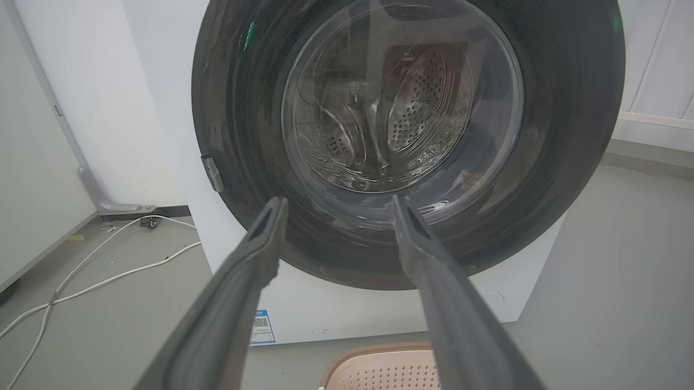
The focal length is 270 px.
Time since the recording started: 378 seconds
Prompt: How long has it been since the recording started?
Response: It has been 378 seconds since the recording started.

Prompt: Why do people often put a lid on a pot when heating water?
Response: A lid keeps heat and steam in, so the water boils faster.

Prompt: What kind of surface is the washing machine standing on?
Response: It's standing on a plain grey floor.

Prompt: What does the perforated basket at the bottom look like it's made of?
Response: Plastic

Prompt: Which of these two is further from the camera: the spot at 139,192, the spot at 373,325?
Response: The spot at 139,192

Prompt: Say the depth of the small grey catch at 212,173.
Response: Around 12.9 in

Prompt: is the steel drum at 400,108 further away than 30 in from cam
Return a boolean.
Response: False

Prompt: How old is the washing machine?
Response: I can't tell the washing machine's age from a photo.

